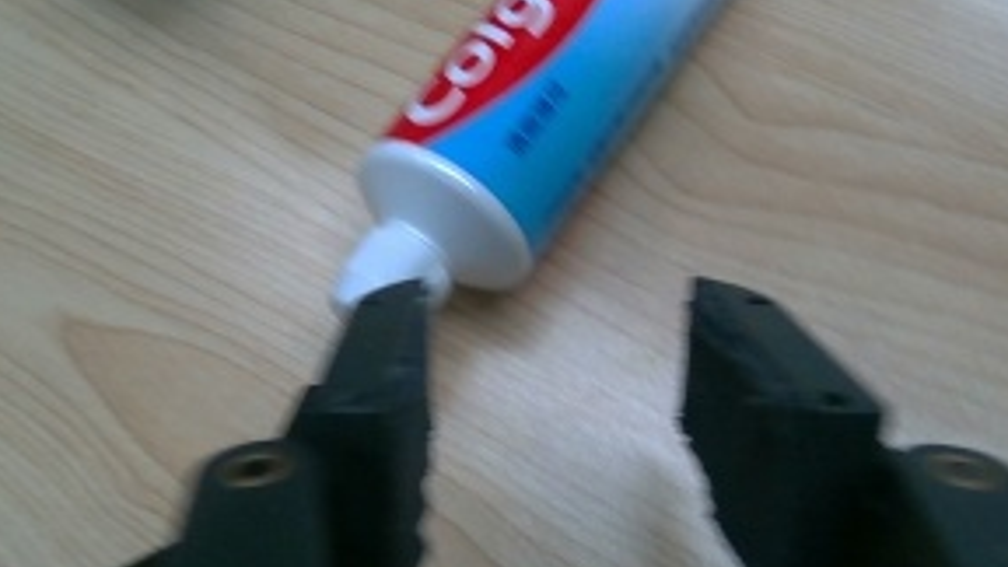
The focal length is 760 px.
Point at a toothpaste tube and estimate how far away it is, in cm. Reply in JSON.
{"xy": [502, 141], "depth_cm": 13.4}
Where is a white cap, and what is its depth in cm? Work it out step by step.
Pixel: (397, 257)
Opposite edges: (345, 267), (443, 260)
Span in pixels = √((443 − 345)² + (267 − 260)²) = 98 px
Actual span ≈ 1.7 cm
Distance from the camera = focal length × actual span / span in pixels = 760 × 1.7 / 98 = 13.2 cm
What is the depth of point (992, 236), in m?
0.15
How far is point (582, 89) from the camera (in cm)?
14.3
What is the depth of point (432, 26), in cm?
19.6
